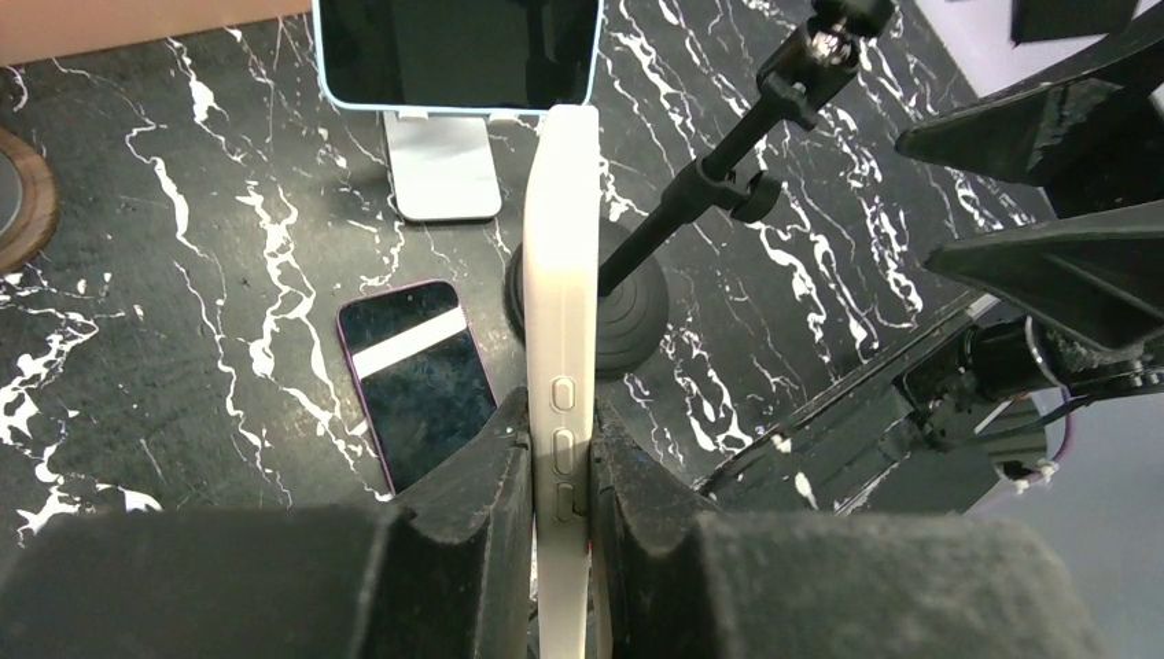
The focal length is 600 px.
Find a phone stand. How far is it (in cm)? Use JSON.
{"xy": [446, 186], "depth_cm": 37.7}
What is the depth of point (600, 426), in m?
0.116
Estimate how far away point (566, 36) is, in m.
0.329
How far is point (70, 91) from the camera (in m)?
0.322
